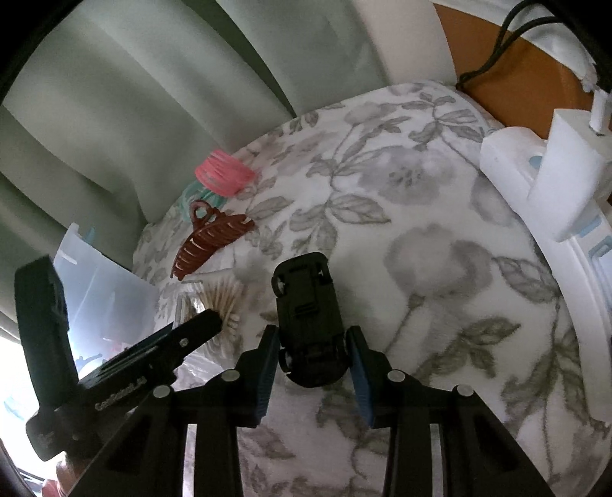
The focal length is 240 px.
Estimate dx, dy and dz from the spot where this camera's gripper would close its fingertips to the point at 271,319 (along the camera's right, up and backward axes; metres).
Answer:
(-0.028, 0.002, -0.030)

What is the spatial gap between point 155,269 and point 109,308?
0.421 ft

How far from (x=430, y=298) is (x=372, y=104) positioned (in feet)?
0.736

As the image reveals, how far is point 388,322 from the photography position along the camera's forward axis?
11.7cm

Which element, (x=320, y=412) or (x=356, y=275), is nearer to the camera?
(x=320, y=412)

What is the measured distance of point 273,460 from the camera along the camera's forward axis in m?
0.111

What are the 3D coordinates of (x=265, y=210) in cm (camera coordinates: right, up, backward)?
(-4.2, 5.6, -21.9)

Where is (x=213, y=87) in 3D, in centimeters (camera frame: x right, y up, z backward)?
(-11.1, 21.0, -19.4)

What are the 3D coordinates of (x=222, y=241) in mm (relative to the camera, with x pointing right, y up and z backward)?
(-86, 28, -221)

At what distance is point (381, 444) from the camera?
0.292 feet

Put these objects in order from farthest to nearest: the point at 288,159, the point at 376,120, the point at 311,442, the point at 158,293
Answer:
the point at 158,293 → the point at 288,159 → the point at 376,120 → the point at 311,442

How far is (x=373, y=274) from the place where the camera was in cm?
13.4

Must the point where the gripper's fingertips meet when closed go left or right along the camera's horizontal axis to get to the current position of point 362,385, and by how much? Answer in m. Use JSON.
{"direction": "right", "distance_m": 0.019}

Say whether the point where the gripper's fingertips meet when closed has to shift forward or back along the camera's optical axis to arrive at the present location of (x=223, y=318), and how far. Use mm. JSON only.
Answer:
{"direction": "forward", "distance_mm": 53}

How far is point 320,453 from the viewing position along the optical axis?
0.101m

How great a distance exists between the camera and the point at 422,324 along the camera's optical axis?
0.350 feet

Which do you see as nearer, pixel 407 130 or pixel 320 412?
pixel 320 412

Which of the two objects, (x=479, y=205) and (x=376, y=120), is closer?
(x=479, y=205)

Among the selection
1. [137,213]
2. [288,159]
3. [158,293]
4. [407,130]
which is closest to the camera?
[407,130]

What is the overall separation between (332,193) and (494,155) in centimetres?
12.4

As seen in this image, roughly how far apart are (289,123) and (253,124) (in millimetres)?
48

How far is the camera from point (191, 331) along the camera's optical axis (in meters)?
0.134

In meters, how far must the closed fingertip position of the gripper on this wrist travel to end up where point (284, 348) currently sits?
0.019

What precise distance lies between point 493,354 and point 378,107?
0.250 m

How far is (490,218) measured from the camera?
105 millimetres

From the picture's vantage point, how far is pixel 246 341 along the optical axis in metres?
0.163

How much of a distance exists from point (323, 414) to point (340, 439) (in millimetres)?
18
